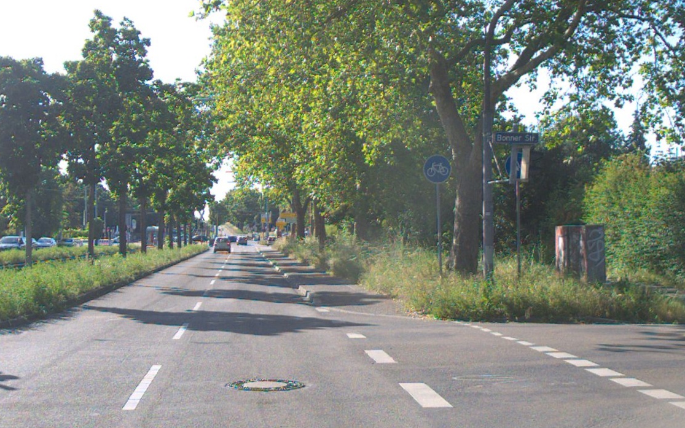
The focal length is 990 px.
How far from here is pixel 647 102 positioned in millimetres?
24818

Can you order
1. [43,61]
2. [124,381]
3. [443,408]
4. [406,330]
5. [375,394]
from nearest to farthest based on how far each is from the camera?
[443,408]
[375,394]
[124,381]
[406,330]
[43,61]

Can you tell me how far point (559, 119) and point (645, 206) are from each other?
2.96 m

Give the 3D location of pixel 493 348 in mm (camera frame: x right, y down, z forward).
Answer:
(1930, 1645, 12887)

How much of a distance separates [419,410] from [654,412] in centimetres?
192

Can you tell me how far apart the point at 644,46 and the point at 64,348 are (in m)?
15.3

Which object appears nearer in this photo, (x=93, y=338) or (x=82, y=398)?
(x=82, y=398)

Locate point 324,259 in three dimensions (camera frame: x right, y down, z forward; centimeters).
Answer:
(-80, 188, 4321)

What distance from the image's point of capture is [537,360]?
1164cm

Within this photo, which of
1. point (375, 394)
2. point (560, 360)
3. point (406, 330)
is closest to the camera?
point (375, 394)

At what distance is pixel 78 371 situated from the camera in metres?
10.6

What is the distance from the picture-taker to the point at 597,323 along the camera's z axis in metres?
16.5

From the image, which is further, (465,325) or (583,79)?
(583,79)

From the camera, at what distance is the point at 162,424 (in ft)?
25.5

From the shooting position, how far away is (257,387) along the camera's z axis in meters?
9.66

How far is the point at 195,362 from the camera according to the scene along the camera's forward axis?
11.8 m

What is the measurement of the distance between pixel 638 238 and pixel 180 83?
2539cm

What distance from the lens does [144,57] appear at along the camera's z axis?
145 feet

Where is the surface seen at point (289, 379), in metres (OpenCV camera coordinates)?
(-0.55, 1.64, 10.30)

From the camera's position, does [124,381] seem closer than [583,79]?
Yes

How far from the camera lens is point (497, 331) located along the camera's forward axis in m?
15.1

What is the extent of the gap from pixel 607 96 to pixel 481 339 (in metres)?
12.8

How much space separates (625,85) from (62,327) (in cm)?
1512
